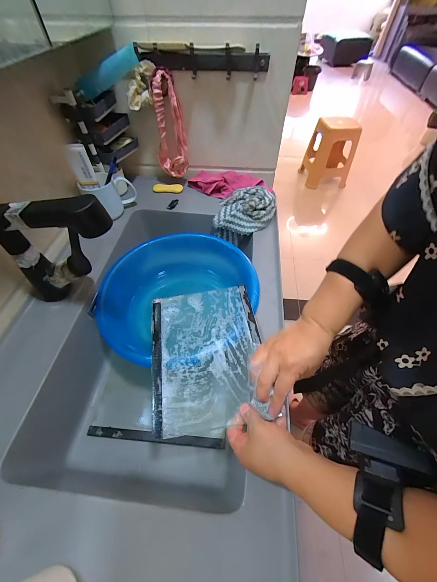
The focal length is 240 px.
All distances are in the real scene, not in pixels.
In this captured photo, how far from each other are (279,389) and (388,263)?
0.215m

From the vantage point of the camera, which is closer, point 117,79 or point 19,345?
point 19,345

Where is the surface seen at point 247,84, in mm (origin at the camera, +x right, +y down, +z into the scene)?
(66, -471, 555)

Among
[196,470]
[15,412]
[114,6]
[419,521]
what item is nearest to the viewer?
[419,521]

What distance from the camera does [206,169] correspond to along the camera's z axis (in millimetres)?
737

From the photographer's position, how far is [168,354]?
41.2 cm

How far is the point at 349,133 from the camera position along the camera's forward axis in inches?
71.87

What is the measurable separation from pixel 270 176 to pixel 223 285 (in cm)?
38.4

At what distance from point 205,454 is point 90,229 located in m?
0.423

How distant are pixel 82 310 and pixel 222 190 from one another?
1.587ft

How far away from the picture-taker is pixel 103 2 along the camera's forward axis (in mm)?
525

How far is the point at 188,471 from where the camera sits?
0.425 metres

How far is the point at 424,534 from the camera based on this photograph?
0.595 ft

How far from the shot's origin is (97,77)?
1.712 ft

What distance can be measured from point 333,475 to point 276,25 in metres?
0.753

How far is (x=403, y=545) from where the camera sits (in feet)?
0.614

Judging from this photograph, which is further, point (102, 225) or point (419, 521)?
point (102, 225)

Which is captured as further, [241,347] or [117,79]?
[117,79]

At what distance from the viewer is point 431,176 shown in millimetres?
245

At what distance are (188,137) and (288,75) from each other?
27.1cm

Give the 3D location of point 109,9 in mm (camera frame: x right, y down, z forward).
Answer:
(-239, -621, 537)

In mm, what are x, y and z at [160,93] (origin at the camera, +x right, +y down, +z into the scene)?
(-135, -461, 567)

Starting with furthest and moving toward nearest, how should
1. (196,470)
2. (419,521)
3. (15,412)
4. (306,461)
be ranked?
(196,470), (15,412), (306,461), (419,521)
